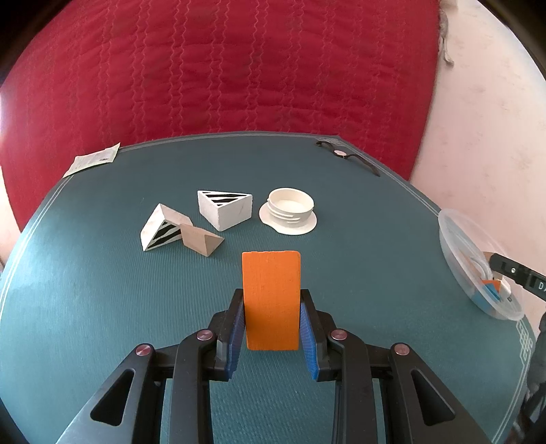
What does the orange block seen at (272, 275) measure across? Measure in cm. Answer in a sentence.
A gripper closing on the orange block seen at (272, 275) needs an opening of about 2.9 cm.

